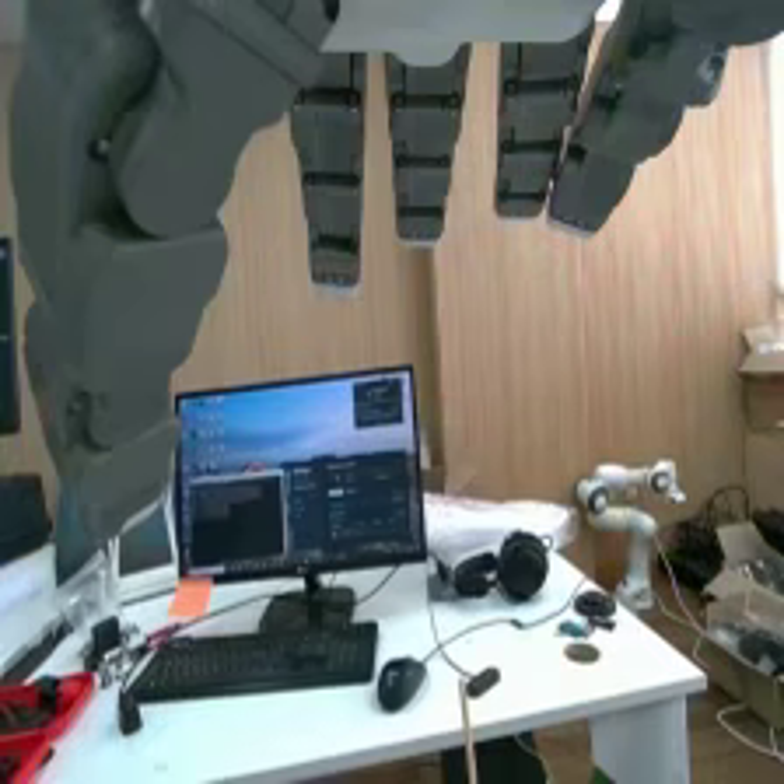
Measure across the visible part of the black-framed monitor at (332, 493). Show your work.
True size ~ 53.9 cm
Endpoints: (178, 503), (419, 488)
Size in the image = sqrt((419 - 178)**2 + (503 - 488)**2) = 241 px
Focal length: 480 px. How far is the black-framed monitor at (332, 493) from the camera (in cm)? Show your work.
Distance = focal length * true size / size in the image = 480 * 53.9 / 241 = 107.4 cm
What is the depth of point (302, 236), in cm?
261.7
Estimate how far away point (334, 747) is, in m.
0.694
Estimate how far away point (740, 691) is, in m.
1.981
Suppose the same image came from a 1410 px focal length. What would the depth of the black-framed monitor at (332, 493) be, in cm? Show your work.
Distance = focal length * true size / size in the image = 1410 * 53.9 / 241 = 315.3 cm
